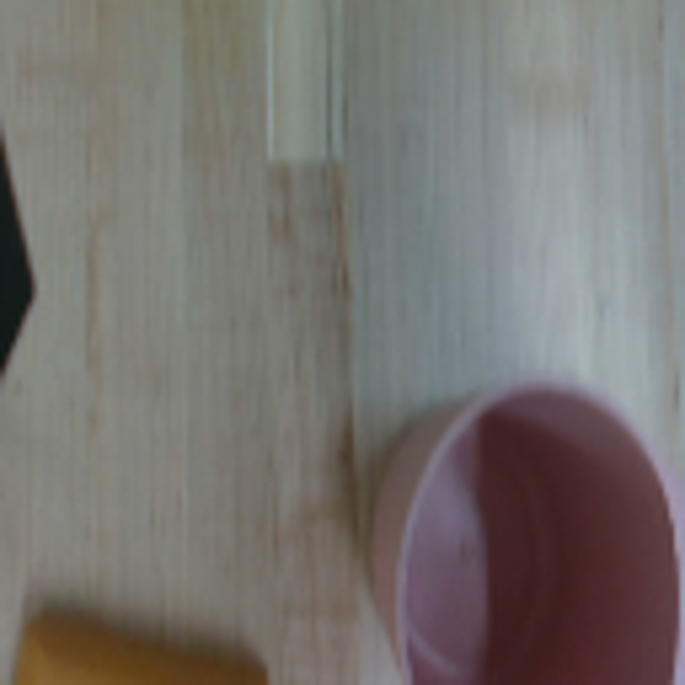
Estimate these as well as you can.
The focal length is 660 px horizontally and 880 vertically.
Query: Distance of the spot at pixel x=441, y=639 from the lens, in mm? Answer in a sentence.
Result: The range from the camera to the spot at pixel x=441, y=639 is 258 millimetres.
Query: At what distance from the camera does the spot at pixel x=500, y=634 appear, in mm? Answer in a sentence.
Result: The range from the camera to the spot at pixel x=500, y=634 is 257 millimetres.
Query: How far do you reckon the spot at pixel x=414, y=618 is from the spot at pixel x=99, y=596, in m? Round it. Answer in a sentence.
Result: Measured point to point, the spot at pixel x=414, y=618 and the spot at pixel x=99, y=596 are 0.13 metres apart.
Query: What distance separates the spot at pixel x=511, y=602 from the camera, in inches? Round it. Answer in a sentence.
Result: Seen from the camera, the spot at pixel x=511, y=602 lies at a depth of 10 inches.
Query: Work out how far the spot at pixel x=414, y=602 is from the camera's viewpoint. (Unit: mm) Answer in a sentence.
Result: Measured from the camera, the spot at pixel x=414, y=602 is 260 millimetres away.
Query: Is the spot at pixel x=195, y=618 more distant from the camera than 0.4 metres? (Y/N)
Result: N.
